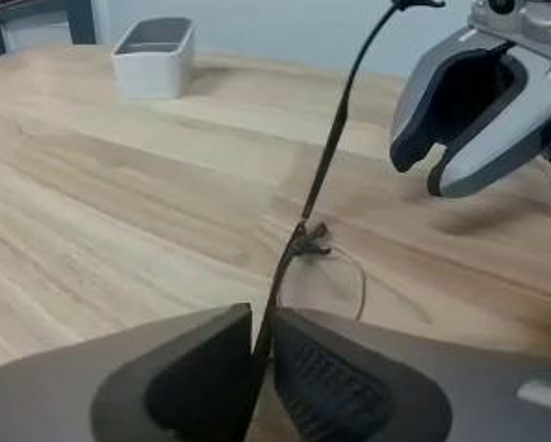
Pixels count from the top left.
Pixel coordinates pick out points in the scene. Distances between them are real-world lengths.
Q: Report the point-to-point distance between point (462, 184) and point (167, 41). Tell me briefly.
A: Somewhere around 42.5 cm.
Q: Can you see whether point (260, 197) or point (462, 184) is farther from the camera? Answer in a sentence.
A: Point (260, 197) is the more distant one.
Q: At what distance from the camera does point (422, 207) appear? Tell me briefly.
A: About 20.7 cm from the camera.
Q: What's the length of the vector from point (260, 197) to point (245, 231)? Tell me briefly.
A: Just about 3.4 cm.
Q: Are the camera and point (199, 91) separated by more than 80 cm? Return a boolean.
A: False
